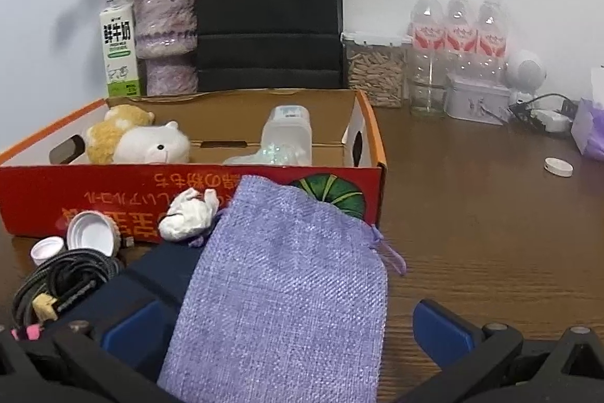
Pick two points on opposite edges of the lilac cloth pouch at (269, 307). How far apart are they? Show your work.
Actual span ≈ 10.0 cm
Edge pixels: (190, 283), (383, 343)
Span in pixels = √((383 − 190)² + (343 − 283)²) = 202 px
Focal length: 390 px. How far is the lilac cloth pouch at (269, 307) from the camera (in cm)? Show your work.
Distance from the camera = focal length × actual span ÷ span in pixels = 390 × 10.0 ÷ 202 = 19.3 cm
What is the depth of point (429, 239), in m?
0.290
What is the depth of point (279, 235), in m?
0.209
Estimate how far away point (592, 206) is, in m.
0.327
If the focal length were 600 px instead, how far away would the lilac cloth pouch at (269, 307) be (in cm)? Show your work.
Distance from the camera = focal length × actual span ÷ span in pixels = 600 × 10.0 ÷ 202 = 29.7 cm
